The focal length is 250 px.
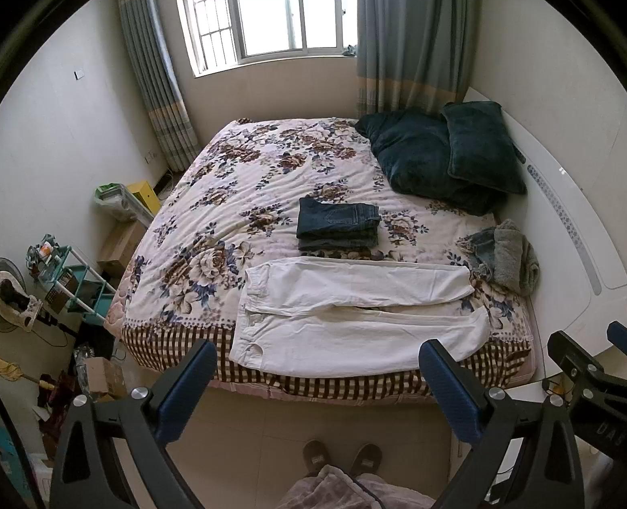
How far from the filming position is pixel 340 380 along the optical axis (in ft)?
2.05

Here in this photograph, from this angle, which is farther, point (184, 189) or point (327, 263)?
point (184, 189)

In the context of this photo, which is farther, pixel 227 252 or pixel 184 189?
pixel 184 189

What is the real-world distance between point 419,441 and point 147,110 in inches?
134.38

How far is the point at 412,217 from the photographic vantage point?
3.595 feet

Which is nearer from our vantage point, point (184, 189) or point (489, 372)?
point (489, 372)

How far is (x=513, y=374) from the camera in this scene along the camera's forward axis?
1.938 feet

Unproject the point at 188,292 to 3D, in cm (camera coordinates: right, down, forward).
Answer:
(-48.9, 14.3, 86.8)

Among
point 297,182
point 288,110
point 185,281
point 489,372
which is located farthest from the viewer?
point 288,110

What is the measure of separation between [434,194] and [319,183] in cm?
60.8

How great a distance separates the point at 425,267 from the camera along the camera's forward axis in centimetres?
83.5

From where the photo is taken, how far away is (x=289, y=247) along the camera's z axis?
100.9cm

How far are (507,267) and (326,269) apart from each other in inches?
30.35

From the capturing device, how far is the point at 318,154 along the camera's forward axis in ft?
4.79

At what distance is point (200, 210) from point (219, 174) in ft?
1.14

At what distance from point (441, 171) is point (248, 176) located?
1.06 meters

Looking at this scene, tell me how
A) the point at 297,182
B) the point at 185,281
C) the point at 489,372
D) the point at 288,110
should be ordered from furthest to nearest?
the point at 288,110
the point at 297,182
the point at 185,281
the point at 489,372

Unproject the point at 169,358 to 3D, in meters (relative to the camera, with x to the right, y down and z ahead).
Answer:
(-0.516, 0.362, 0.717)

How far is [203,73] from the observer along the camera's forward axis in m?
1.76

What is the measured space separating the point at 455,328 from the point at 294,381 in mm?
529

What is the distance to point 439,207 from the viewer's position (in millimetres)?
1139

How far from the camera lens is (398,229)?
1050mm

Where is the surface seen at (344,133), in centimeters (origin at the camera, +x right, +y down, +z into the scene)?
(21.5, -86.8, 160.9)
